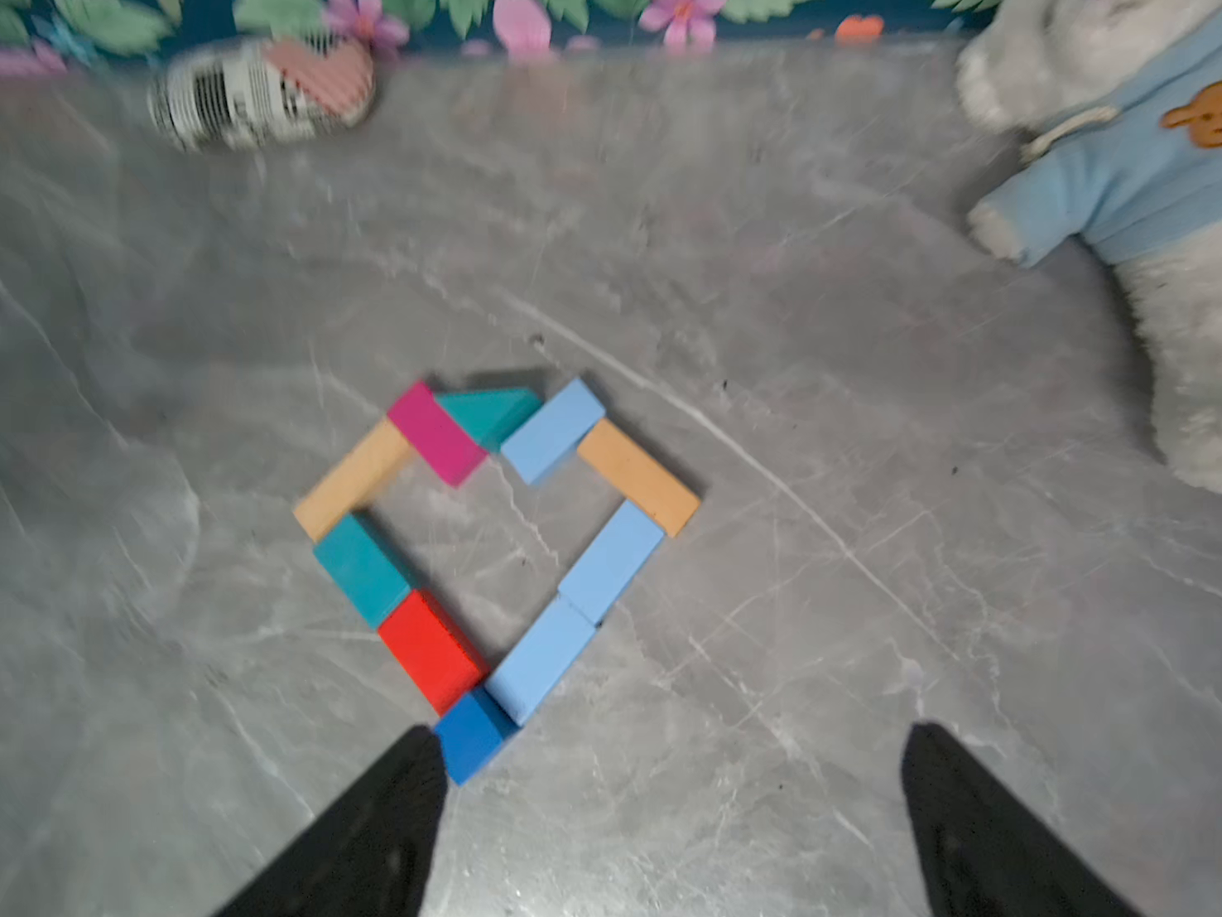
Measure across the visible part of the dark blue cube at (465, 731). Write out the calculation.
Physical size ≈ 3.1 cm
Endpoints: (448, 712), (490, 759)
Size in the image = √((490 - 448)² + (759 - 712)²) = 63 px
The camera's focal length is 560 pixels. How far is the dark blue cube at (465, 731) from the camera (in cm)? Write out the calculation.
Depth = focal length × physical size / size in the image = 560 × 3.1 / 63 = 27.6 cm
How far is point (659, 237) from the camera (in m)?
0.37
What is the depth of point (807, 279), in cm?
35.2
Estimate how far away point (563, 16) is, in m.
0.40
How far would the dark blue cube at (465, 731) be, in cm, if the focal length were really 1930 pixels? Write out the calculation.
Depth = focal length × physical size / size in the image = 1930 × 3.1 / 63 = 95.0 cm
